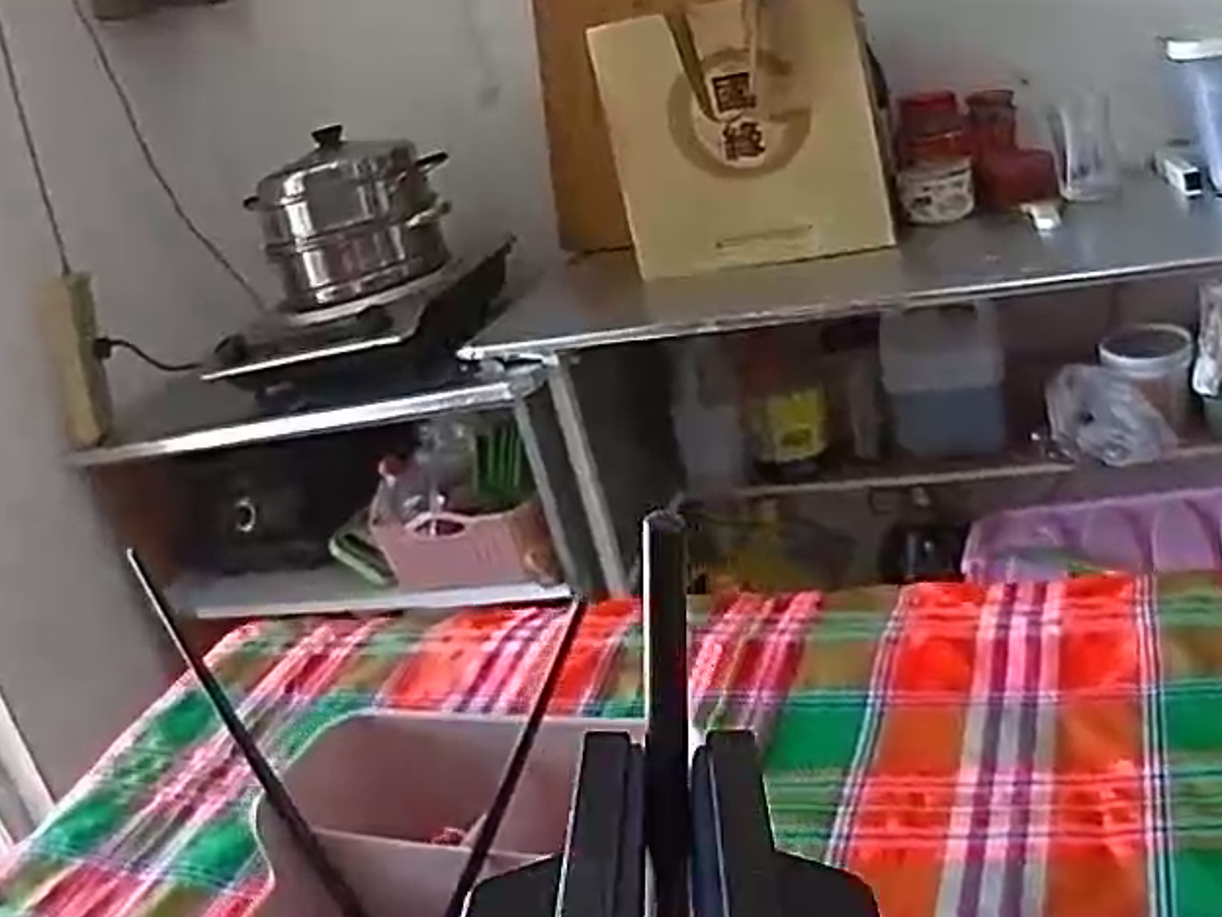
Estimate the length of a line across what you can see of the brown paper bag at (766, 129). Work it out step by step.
Actual span ≈ 30.8 cm
Opposite edges: (616, 158), (875, 109)
Span in the image = √((875 - 616)² + (158 - 109)²) = 264 px
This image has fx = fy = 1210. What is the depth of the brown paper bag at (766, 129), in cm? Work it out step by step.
Distance = focal length × actual span / span in the image = 1210 × 30.8 / 264 = 141.2 cm
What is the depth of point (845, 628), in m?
0.650
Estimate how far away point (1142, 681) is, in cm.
54.1
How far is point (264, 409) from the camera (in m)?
1.456
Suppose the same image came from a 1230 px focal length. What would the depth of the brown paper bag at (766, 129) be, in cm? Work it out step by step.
Distance = focal length × actual span / span in the image = 1230 × 30.8 / 264 = 143.5 cm
